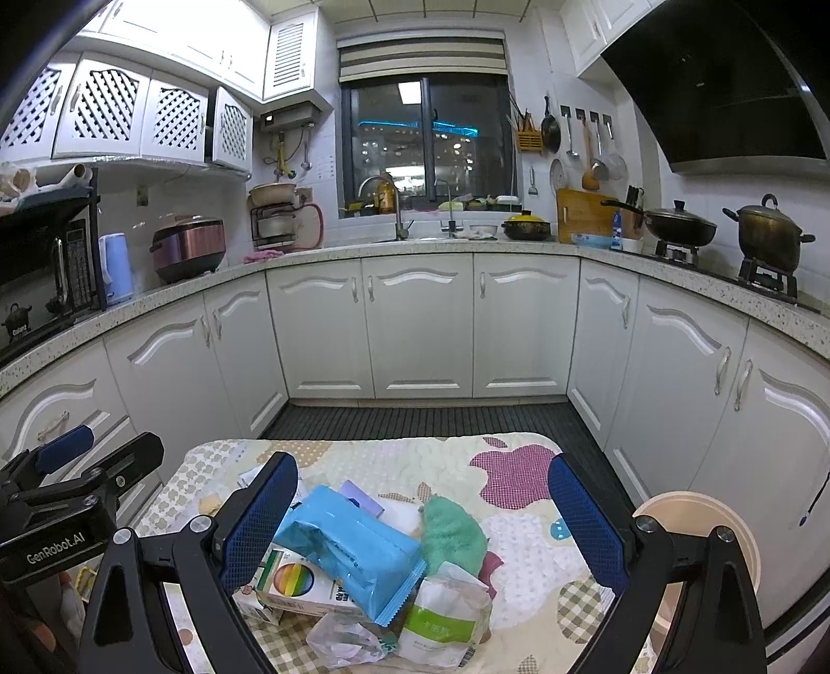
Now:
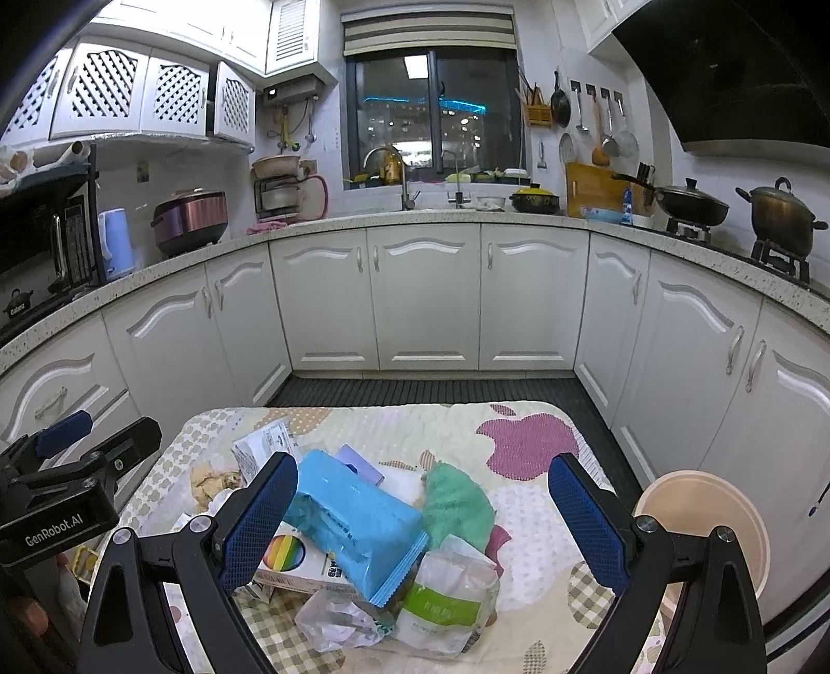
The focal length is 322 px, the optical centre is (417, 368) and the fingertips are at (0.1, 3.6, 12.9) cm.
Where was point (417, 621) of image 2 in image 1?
[418, 639]
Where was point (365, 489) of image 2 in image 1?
[368, 522]
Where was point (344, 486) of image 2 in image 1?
[349, 519]
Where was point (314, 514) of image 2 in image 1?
[322, 545]
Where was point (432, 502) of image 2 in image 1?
[429, 532]
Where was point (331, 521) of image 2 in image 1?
[338, 552]
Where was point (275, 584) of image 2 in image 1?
[286, 608]
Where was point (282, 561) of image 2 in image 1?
[293, 587]
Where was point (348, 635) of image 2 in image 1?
[355, 652]
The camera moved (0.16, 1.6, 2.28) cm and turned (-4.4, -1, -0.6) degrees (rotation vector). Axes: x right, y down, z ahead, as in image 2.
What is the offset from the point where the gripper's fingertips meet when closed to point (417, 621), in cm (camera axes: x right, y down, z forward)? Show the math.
In image 1: (418, 639)
Lens distortion: too large to triangulate
Depth ≈ 16.9 cm
Right of the camera ≈ 0.0 cm
Down from the camera ≈ 17.2 cm
From the fingertips = (right, down, depth) - fingertips = (0.0, 17.2, 16.9) - (0.1, 3.6, 12.9) = (-0.1, 13.6, 4.0) cm
Would closing now pinch that exact spot? no
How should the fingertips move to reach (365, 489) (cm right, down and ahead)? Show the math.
In image 1: (368, 522)
Lens distortion: small
Corrected for the turn = (368, 522) rotated by (4.4, 1, 0.6) degrees = (374, 492)
Shift in x = 374 - 365 = 9 px, too small to triangulate
Depth ≈ 21.8 cm
Right of the camera ≈ -3.7 cm
Down from the camera ≈ 8.7 cm
From the fingertips = (right, down, depth) - fingertips = (-3.7, 8.7, 21.8) - (0.1, 3.6, 12.9) = (-3.8, 5.1, 8.9) cm
Would closing now pinch that exact spot? no
